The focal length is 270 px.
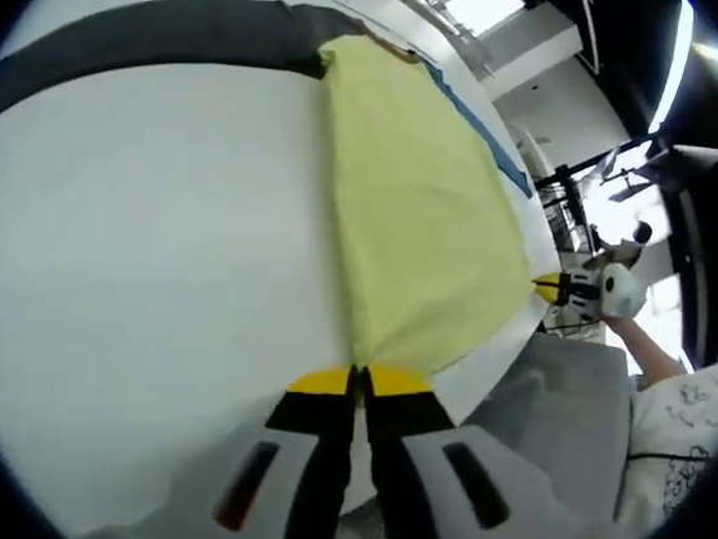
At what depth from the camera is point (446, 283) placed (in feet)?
0.635

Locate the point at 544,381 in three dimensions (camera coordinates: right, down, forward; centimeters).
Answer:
(24.4, 15.2, 26.3)

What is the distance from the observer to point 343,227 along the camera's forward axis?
0.147m

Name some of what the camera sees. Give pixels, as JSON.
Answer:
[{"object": "dark grey tape strip", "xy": [134, 38]}]

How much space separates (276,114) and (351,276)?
11.3 centimetres

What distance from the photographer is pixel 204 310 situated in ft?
0.318

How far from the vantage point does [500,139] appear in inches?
21.04

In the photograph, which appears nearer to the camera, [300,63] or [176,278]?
[176,278]

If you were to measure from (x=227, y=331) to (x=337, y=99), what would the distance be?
0.576ft

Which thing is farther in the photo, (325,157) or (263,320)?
(325,157)

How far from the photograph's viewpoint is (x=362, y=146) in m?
0.176

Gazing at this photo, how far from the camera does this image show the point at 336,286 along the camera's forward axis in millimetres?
140

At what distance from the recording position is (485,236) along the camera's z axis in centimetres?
27.0

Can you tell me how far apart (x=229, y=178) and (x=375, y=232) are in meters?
0.089

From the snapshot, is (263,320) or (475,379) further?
(475,379)

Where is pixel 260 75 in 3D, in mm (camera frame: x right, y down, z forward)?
(-71, -137, 141)

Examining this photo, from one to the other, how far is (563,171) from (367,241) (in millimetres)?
1059

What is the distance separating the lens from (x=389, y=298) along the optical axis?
0.152m
